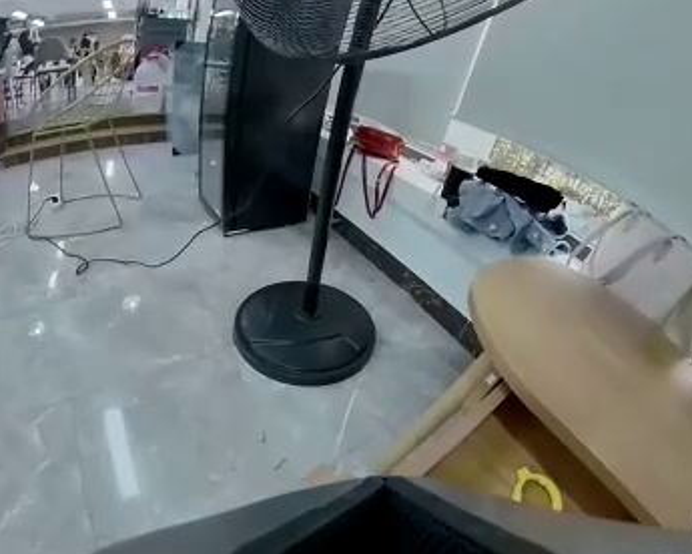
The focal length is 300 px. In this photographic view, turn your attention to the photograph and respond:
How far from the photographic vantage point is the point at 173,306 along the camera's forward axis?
33.84 inches

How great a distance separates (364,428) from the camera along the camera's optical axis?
0.634 metres

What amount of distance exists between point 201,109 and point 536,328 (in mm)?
1482

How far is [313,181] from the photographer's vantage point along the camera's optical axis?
1.489m

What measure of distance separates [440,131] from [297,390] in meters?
1.043

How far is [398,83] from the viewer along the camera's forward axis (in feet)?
4.038

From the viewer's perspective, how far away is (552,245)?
729mm

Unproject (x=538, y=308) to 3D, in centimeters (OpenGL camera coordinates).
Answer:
(26.2, -3.5, -36.4)

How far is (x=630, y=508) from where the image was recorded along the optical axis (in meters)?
0.143

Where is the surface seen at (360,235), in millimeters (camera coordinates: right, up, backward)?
(59, 179, -1321)

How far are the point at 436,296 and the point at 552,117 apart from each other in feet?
2.244

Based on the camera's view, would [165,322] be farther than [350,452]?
Yes

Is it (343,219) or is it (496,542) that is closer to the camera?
(496,542)

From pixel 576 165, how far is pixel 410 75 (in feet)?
2.558

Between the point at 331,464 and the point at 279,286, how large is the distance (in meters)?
0.571

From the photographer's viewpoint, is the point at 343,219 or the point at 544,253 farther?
the point at 343,219

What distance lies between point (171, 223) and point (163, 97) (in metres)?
2.133

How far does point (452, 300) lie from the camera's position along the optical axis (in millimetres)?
959

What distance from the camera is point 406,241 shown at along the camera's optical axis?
1.097 metres

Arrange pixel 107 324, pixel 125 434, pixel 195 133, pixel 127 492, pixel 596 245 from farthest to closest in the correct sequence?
pixel 195 133
pixel 107 324
pixel 596 245
pixel 125 434
pixel 127 492

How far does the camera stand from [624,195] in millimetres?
629

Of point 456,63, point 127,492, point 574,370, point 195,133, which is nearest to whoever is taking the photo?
point 574,370

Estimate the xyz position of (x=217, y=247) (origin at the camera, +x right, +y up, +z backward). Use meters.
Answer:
(-0.500, 0.122, -1.165)
